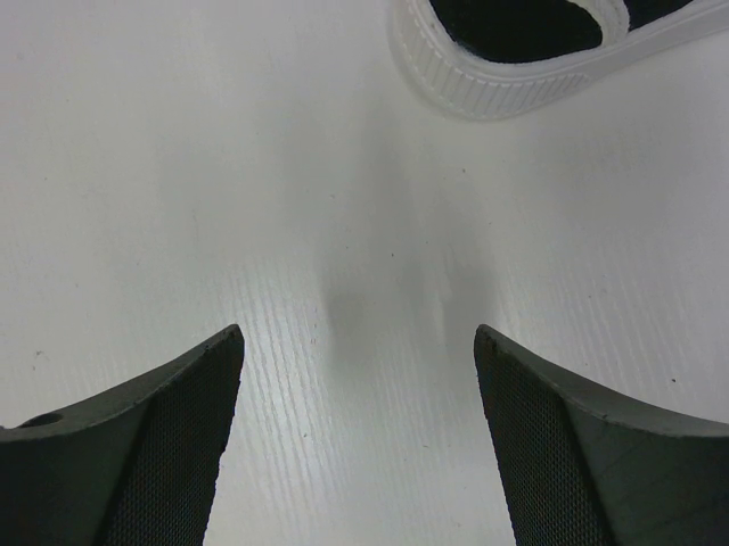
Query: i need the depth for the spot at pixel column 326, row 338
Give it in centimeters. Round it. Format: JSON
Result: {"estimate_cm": 20}
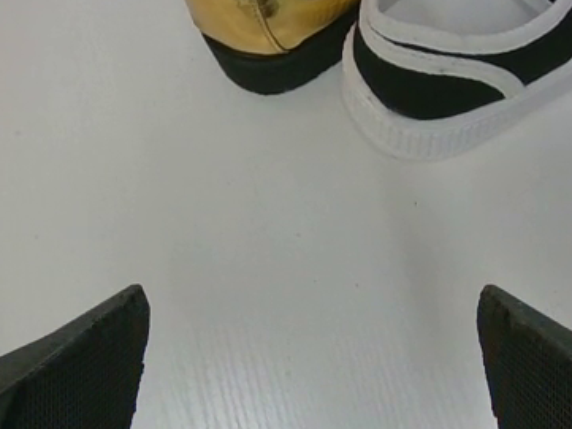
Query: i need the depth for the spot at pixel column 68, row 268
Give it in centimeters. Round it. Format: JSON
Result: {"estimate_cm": 33}
